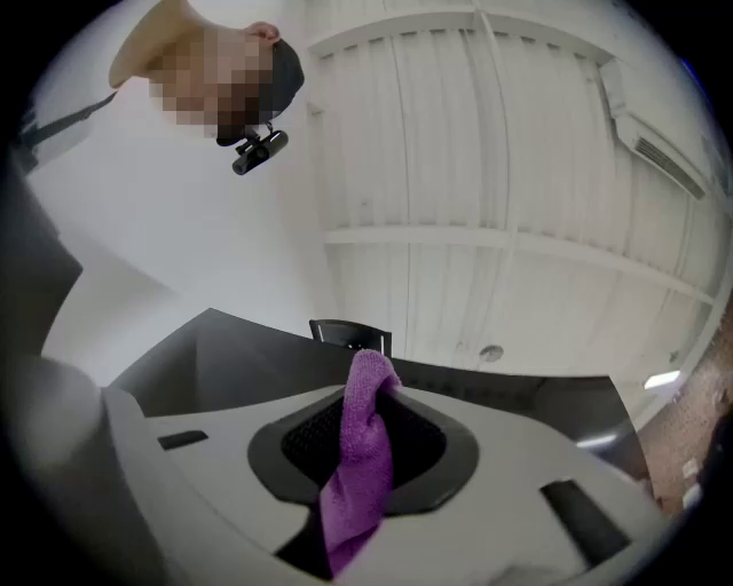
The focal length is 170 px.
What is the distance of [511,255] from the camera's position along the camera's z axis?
1065 millimetres

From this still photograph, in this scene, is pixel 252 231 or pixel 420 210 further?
pixel 420 210

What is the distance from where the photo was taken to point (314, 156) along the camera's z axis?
114.4cm

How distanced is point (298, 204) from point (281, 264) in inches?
18.35

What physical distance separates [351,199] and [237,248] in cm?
99.8

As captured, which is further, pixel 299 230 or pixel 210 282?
pixel 299 230

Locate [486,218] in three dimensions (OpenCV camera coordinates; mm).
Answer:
(866, -580, 1076)

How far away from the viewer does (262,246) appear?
2.964 ft

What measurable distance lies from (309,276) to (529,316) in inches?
74.20

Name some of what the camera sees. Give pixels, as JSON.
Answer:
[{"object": "cloth", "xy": [360, 458]}]

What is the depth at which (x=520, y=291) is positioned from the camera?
1.13 m

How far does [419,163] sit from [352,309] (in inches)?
58.42

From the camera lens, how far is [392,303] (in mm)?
1658

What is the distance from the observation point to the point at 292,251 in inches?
44.87

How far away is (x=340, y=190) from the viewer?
135.6cm

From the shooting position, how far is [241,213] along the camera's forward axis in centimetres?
73.5

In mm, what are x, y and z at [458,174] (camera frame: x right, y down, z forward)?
(645, -879, 1015)

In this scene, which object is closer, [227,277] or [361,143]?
[227,277]
